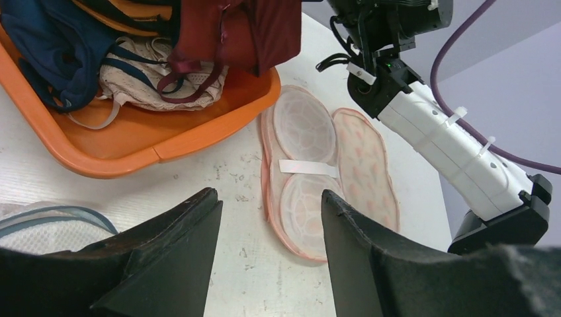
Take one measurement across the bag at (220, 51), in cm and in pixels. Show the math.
Real size ~ 14.2 cm
Edges: (172, 51), (299, 51)
Size in pixels = 299 - 172 = 127 px
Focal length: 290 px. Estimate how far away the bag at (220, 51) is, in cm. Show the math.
Distance from the camera = focal length * real size / size in pixels = 290 * 14.2 / 127 = 32.4 cm
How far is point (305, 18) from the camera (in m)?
0.672
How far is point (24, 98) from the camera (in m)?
0.224
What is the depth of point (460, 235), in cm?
34.6
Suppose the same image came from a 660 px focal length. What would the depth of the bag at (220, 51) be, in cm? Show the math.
Distance from the camera = focal length * real size / size in pixels = 660 * 14.2 / 127 = 73.8 cm
